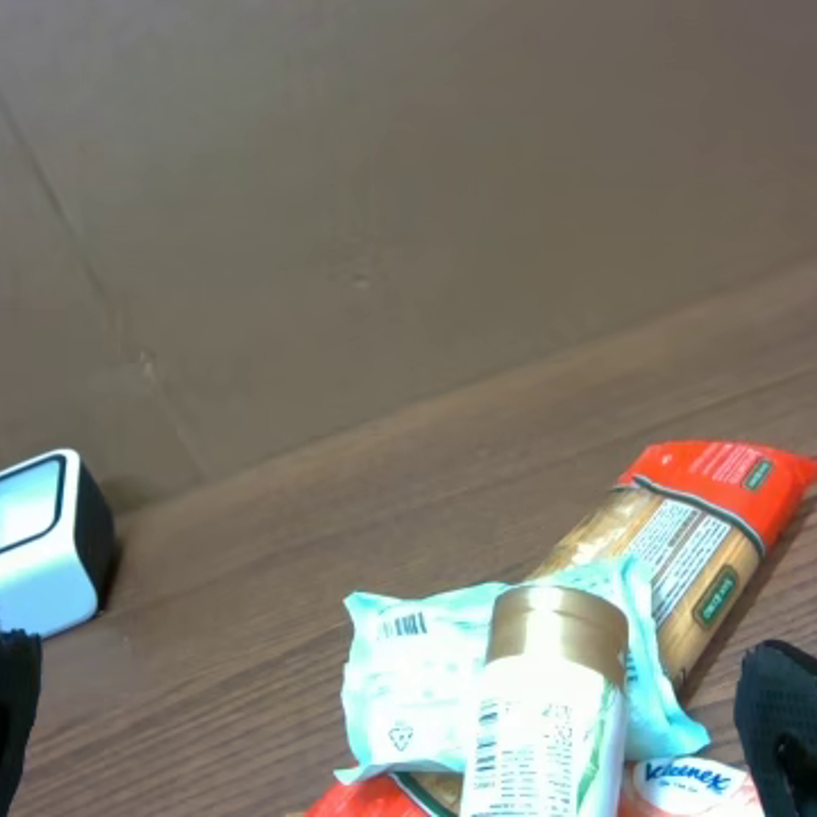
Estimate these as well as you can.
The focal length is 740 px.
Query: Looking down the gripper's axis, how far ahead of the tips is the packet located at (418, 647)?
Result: 15.2 centimetres
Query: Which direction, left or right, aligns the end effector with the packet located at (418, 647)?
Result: right
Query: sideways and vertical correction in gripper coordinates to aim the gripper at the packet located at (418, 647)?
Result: 1.1 centimetres to the right, then 13.6 centimetres down
